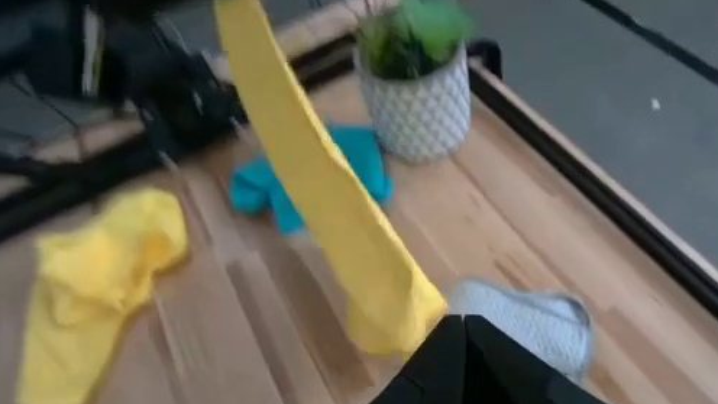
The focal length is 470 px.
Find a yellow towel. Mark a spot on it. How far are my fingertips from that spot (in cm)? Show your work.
Where the fingertips would meet: at (465, 335), depth ~ 10.9 cm
Yellow towel: at (103, 259), depth ~ 54.9 cm
Forward = object depth - fingertip depth = 54.9 - 10.9 = 44.0 cm
Right of the fingertips ~ -38.4 cm
Down from the fingertips ~ -1.3 cm
Distance = sqrt(forward**2 + right**2 + down**2) = sqrt(44.0**2 + (-38.4)**2 + (-1.3)**2) = 58.4 cm
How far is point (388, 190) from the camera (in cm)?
59.4
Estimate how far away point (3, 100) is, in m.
0.792
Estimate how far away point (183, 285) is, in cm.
55.8
